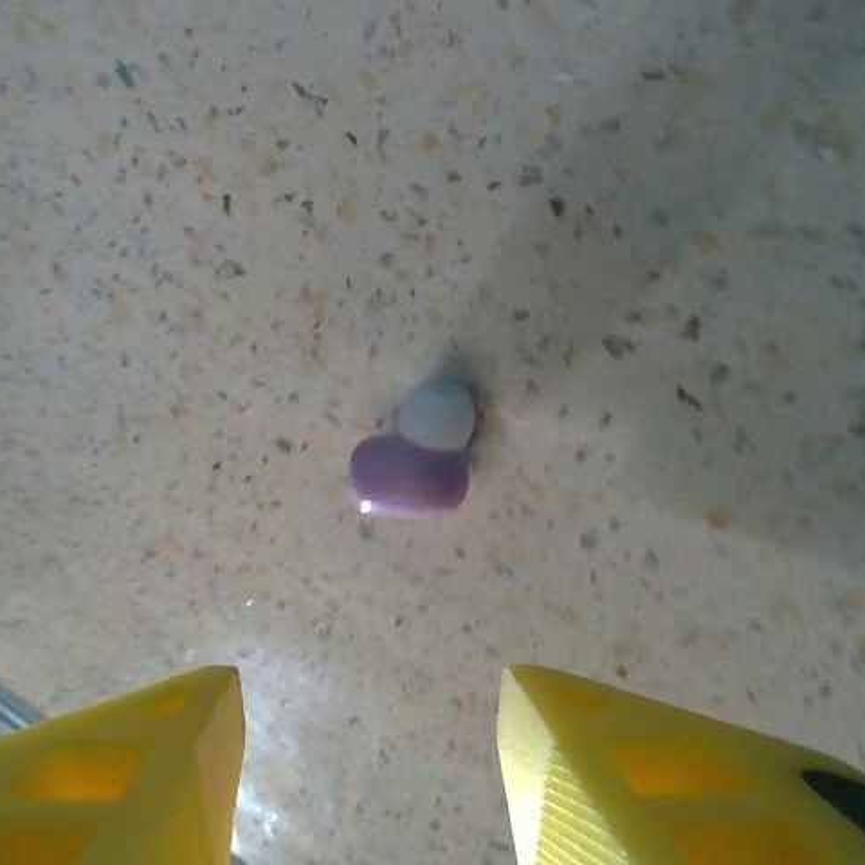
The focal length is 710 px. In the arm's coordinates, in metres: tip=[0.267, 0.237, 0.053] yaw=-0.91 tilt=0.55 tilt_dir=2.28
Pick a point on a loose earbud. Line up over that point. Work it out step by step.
Loose earbud: pixel (411, 476)
Spot straight below the gripper: (496, 534)
Gap right in the image ≈ -0.011 m
Gap up in the image ≈ 0.016 m
Image right, in the arm's axes = (cos(yaw), sin(yaw)) = (cos(-0.91), sin(-0.91)) = (0.614, -0.790)
Image up, in the arm's axes = (-sin(yaw), cos(yaw)) = (0.790, 0.614)
Move = gap right × image right + gap up × image up = -0.011 × (0.614, -0.790) + 0.016 × (0.790, 0.614) = (0.006, 0.019) m
New position = tip + move = (0.267, 0.237) + (0.006, 0.019) = (0.273, 0.256) m
Length of the move = √(0.006² + 0.019²) = 0.01992 m
Already lined up (within 0.02 m)? 0.01992 < 0.02, so yes
